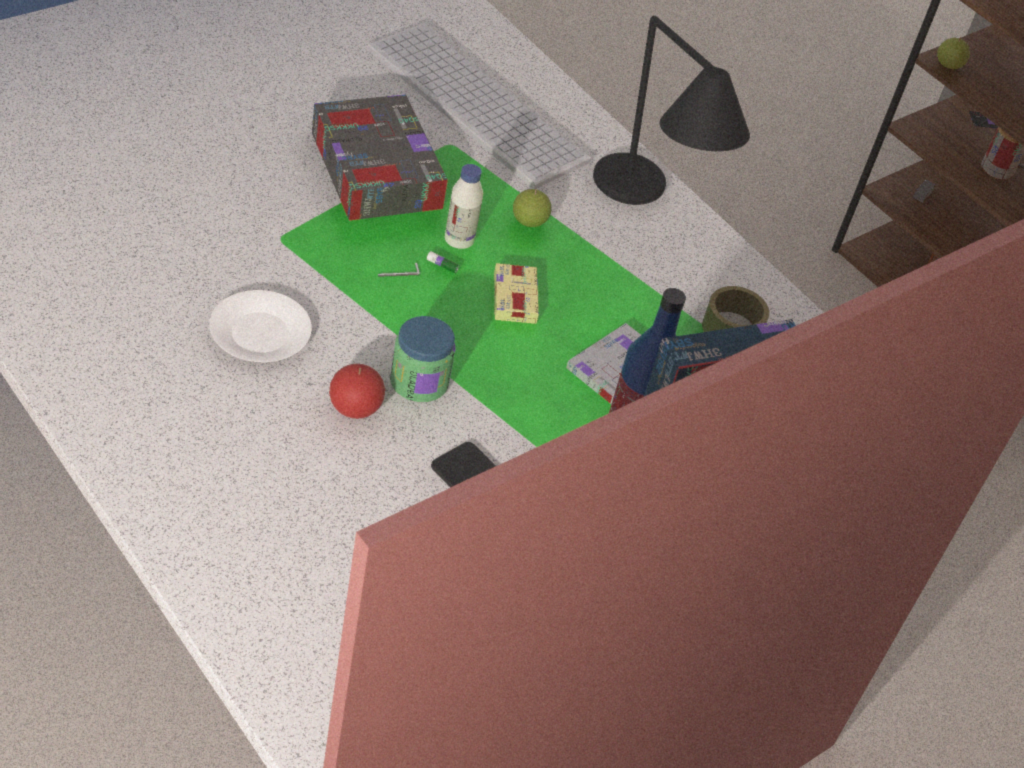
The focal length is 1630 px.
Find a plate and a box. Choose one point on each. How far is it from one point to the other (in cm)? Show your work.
Plate: pixel (260, 326), depth ≈ 235.0 cm
Box: pixel (516, 293), depth ≈ 245.3 cm
Gap across the image ≈ 37.2 cm
Depth gap = 245.3 − 235.0 = 10.3 cm
Total distance = √(gap across the image² + depth gap²) = √(37.2² + 10.3²) = 38.6 cm
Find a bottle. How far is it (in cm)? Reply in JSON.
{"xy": [464, 208], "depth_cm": 247.5}
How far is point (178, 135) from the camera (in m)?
2.613
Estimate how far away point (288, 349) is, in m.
2.316
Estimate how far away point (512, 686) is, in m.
1.836
